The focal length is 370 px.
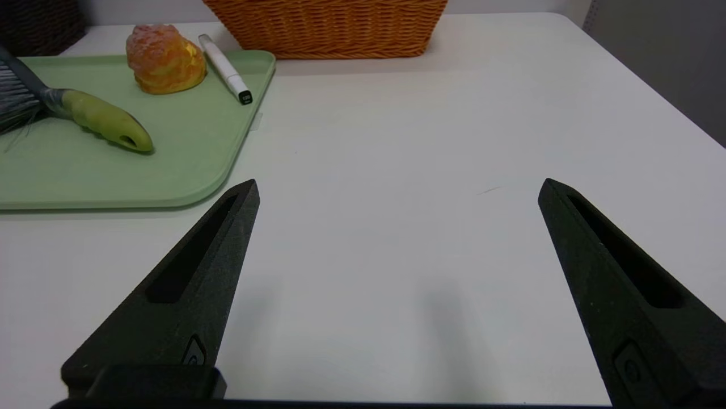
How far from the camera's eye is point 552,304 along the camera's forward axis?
202mm

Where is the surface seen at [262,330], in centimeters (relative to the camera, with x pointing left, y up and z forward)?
(5.6, -6.6, 19.8)

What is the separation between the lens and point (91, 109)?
31.9 cm

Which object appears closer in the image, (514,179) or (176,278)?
(176,278)

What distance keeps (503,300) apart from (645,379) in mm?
140

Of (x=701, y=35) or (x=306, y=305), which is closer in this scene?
(x=306, y=305)

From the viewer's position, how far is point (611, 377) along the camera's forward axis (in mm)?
80

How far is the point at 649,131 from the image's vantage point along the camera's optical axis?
1.045 feet

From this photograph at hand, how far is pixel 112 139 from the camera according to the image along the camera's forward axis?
0.313m

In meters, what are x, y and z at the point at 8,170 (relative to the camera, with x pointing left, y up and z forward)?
(0.298, 0.030, 0.305)

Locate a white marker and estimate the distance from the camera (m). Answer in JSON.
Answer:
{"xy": [225, 69], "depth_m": 0.388}

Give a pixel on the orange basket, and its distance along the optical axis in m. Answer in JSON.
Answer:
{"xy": [334, 26], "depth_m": 0.411}

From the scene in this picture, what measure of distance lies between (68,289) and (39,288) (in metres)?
0.018

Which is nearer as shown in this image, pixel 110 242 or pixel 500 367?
pixel 500 367

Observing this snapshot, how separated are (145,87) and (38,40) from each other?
0.211 metres

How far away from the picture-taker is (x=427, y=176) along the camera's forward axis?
28.5cm

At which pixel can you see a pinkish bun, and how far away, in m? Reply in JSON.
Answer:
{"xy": [164, 57], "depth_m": 0.370}

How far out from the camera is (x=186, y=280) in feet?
0.276

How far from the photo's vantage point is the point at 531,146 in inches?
12.16

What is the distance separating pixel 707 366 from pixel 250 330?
0.611 feet

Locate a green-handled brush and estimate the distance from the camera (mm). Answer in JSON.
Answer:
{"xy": [90, 113], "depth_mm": 318}
